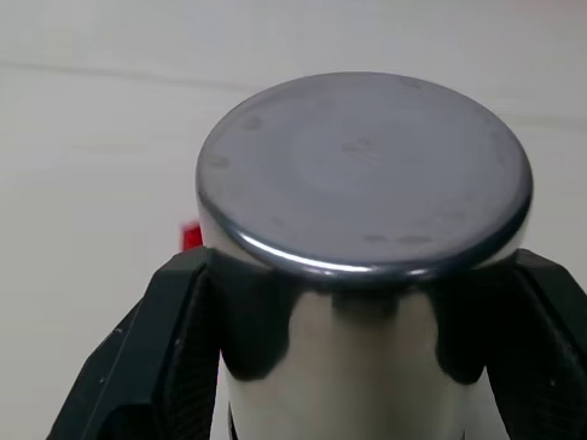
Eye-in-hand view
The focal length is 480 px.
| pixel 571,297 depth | 7.0 cm |
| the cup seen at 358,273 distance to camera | 6.0 cm |
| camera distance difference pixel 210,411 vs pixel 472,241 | 2.1 cm |
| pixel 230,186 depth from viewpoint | 7.1 cm |
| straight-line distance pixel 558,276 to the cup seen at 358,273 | 3.6 cm |
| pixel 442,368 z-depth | 7.1 cm |
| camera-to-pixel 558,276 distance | 7.4 cm |
